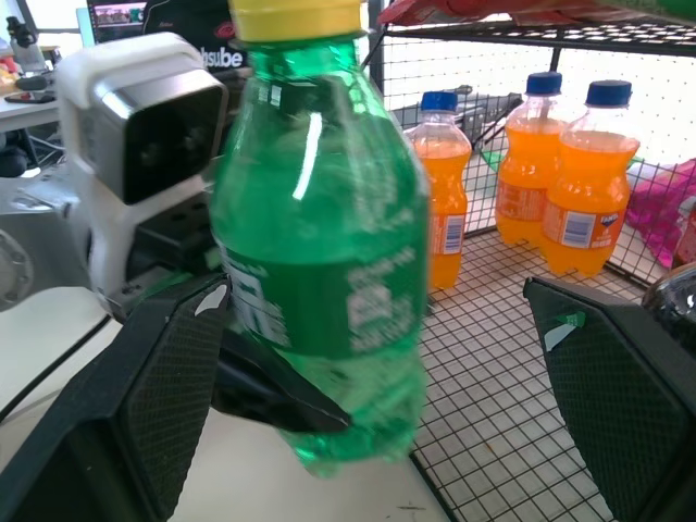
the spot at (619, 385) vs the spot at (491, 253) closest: the spot at (619, 385)
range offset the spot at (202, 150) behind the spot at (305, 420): 1.2 in
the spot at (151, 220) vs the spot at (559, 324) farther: the spot at (151, 220)
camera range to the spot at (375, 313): 4.7 in
